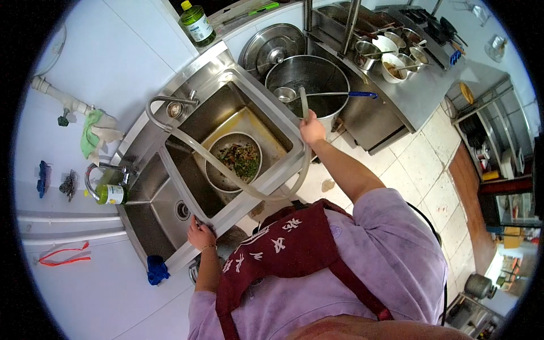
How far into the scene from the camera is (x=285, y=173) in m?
0.57

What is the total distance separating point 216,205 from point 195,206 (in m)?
0.27

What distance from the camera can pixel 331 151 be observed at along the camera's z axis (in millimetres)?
446

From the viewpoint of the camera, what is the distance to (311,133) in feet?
1.66

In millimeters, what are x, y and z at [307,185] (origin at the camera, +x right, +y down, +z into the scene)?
(219, 71, 1501)

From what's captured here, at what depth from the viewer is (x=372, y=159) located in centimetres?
142.6

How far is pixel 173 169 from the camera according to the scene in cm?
60.3

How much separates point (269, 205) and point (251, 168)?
68.5 cm

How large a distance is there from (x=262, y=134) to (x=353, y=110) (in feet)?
2.19

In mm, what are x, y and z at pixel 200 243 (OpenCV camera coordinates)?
(-288, 235, 540)

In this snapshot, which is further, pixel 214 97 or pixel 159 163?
pixel 159 163

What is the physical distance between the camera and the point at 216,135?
87.1cm

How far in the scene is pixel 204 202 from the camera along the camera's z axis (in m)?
0.85

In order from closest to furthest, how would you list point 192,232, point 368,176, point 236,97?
point 368,176 < point 192,232 < point 236,97

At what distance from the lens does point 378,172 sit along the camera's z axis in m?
1.39

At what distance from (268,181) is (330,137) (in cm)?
107.0

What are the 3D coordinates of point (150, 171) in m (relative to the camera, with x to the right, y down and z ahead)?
(-0.724, -0.030, 0.761)

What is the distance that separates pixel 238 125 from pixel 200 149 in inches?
16.13

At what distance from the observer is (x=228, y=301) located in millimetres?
205

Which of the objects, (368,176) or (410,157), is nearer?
(368,176)

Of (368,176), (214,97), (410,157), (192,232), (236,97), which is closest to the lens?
(368,176)

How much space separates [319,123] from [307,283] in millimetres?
456

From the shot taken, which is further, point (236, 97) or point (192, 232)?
point (236, 97)
